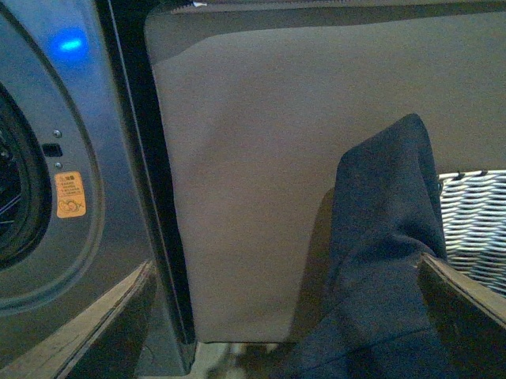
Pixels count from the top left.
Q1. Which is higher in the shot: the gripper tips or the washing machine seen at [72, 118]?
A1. The washing machine seen at [72, 118].

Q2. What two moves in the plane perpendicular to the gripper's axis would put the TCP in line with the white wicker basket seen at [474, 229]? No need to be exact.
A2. Right 28 centimeters, down 17 centimeters.

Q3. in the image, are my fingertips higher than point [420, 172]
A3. No.

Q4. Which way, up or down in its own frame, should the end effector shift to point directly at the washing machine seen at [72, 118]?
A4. Down.

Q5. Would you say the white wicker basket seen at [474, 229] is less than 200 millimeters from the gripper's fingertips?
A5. no

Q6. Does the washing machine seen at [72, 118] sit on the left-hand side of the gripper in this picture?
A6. yes

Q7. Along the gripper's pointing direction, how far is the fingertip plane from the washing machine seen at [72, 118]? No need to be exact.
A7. About 25 centimeters.

